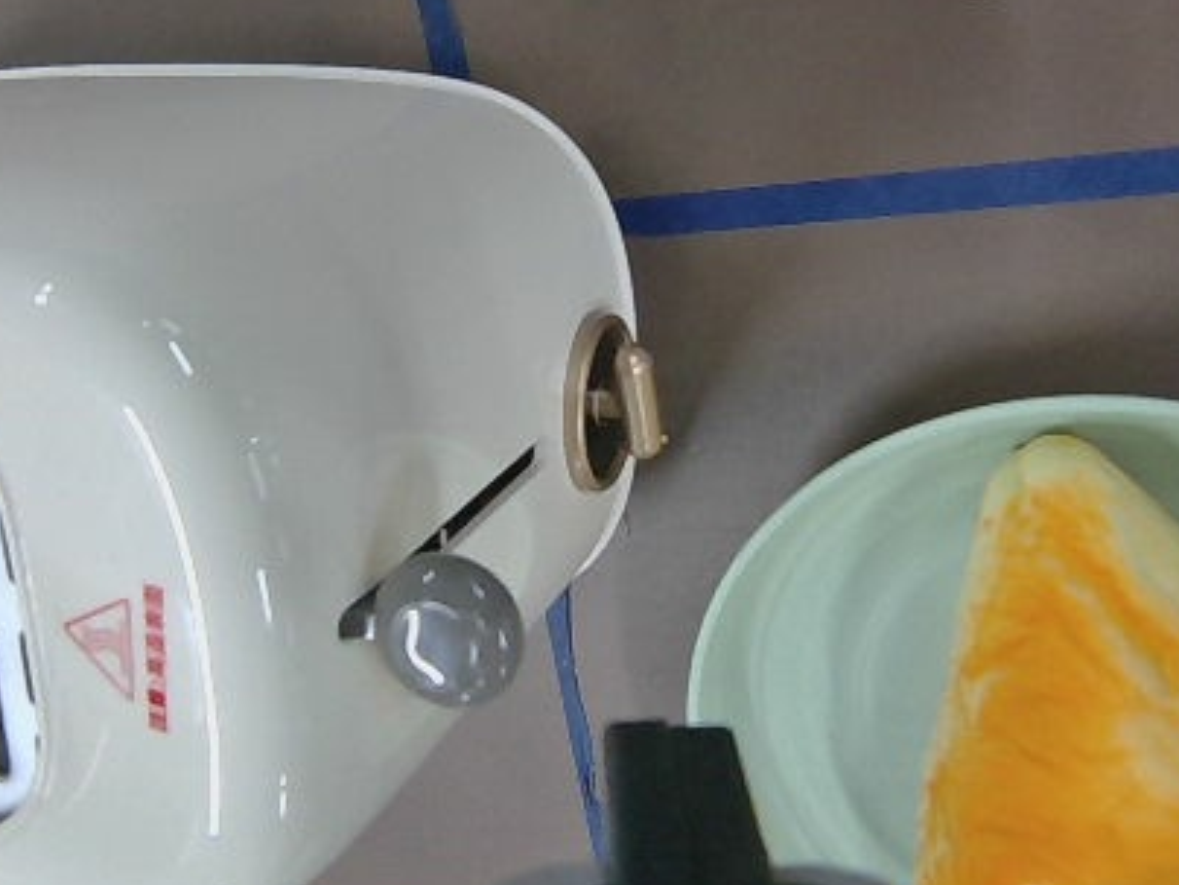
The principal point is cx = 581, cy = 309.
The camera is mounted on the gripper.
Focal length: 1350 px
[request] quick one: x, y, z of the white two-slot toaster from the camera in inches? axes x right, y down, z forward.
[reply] (-1.8, 0.2, 7.7)
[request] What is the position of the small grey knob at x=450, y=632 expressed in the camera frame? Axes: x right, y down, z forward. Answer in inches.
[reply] (-0.7, 1.9, 7.7)
